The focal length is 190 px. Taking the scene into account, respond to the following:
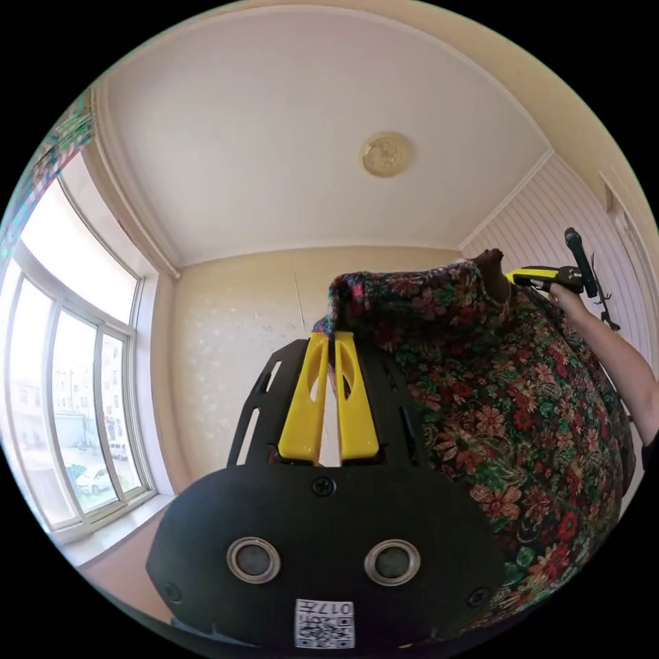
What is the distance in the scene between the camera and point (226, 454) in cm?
132.9

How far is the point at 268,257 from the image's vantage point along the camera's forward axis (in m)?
2.022
